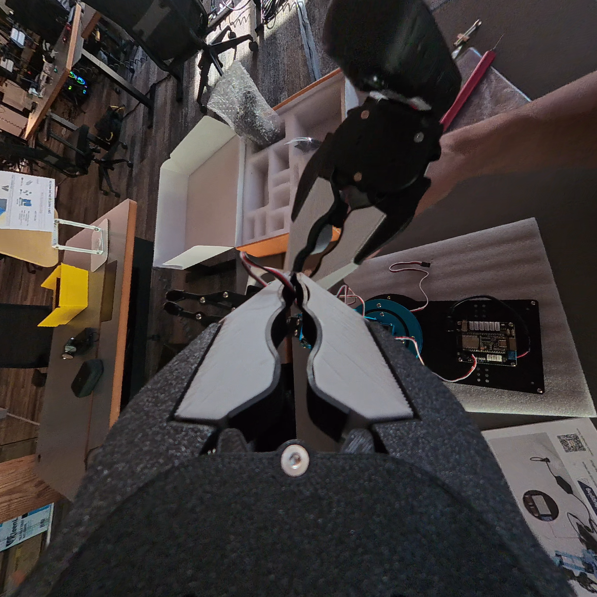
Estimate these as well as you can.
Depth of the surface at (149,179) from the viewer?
2615mm.
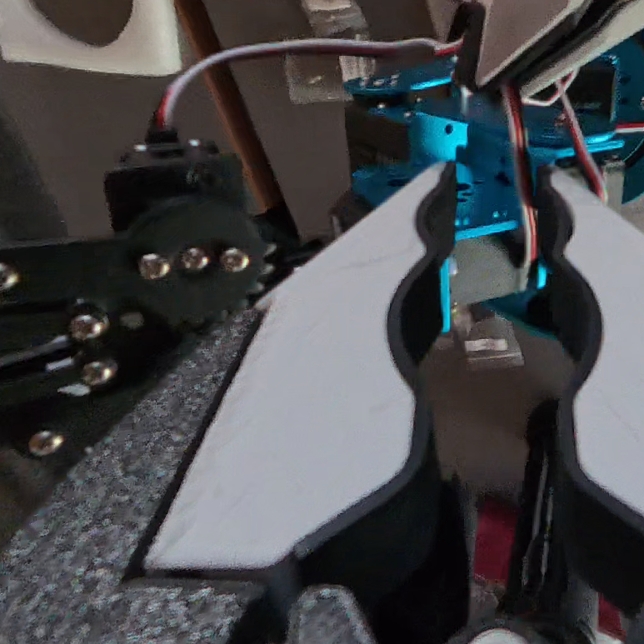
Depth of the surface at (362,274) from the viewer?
102mm.
